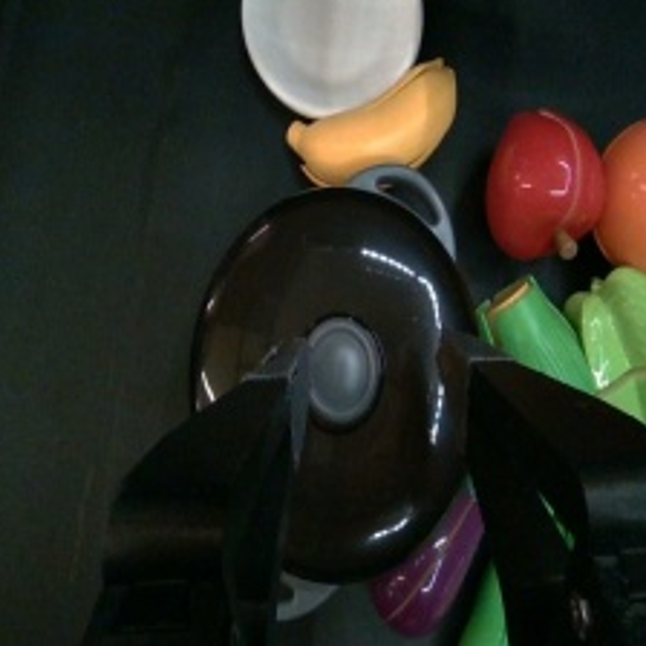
Which is further into the scene, the aubergine seen at x=431, y=575 or the banana seen at x=379, y=125?
The banana.
Tell me how wide the red pepper seen at x=543, y=180 is. Give it in cm.
Maybe 5.3 cm.
What distance separates the red pepper seen at x=543, y=180 from the camera (cm)?
Its depth is about 20.4 cm.
Give the depth of the white plate seen at x=333, y=7 relative to the camera. Give it in cm.
Its depth is about 25.3 cm.
